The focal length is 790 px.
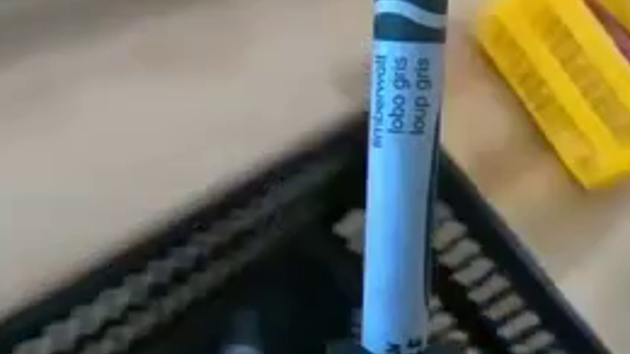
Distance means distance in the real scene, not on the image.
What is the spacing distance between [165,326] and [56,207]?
4.9 cm

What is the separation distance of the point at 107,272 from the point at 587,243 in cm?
22.9

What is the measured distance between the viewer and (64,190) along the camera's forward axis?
0.757 ft

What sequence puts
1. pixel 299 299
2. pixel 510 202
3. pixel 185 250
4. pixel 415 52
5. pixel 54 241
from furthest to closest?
pixel 510 202, pixel 299 299, pixel 54 241, pixel 185 250, pixel 415 52

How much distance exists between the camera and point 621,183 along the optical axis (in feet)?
1.19

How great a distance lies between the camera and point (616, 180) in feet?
1.19

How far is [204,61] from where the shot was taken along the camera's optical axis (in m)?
0.28

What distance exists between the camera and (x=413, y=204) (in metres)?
0.10

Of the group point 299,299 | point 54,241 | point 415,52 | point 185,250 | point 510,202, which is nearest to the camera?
point 415,52

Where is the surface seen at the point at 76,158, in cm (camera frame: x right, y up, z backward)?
(-7.1, 0.5, -23.8)

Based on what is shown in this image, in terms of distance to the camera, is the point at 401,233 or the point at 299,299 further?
the point at 299,299

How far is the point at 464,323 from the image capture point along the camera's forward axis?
24.2 cm

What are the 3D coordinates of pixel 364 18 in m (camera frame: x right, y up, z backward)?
(0.021, 0.066, -0.336)

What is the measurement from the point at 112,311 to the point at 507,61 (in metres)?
0.23

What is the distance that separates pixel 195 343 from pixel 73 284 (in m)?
0.07

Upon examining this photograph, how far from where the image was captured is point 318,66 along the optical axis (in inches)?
12.08

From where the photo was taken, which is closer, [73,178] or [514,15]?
[73,178]

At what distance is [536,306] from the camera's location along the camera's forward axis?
22.7 centimetres

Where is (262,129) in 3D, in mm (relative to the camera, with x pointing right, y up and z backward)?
(-18, 16, -278)

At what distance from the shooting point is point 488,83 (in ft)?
1.16

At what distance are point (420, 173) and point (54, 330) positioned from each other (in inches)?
4.03

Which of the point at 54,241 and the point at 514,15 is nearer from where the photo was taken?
the point at 54,241

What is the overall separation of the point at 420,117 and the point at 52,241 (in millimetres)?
155
